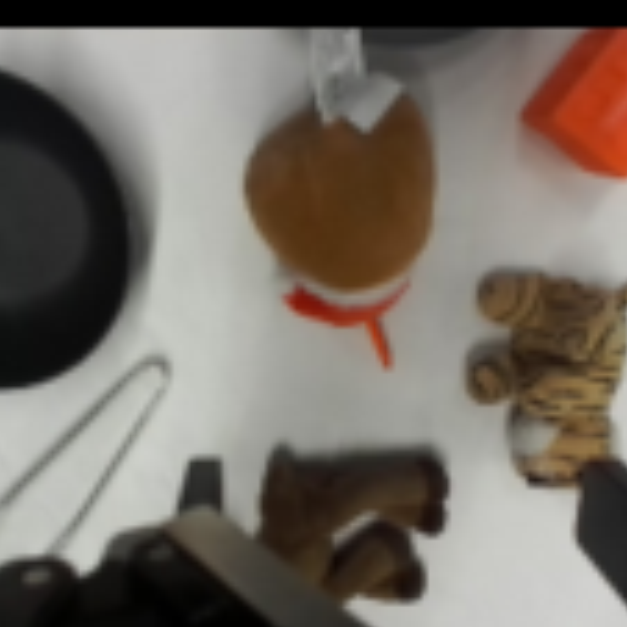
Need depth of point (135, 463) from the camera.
0.460m
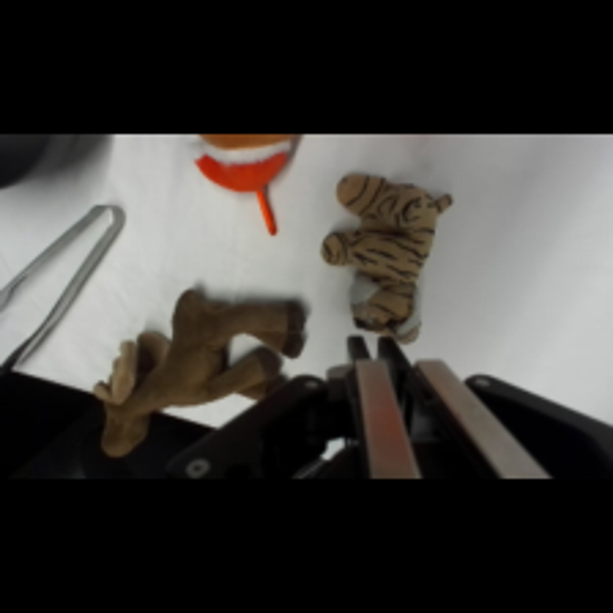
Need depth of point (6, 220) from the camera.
0.322m
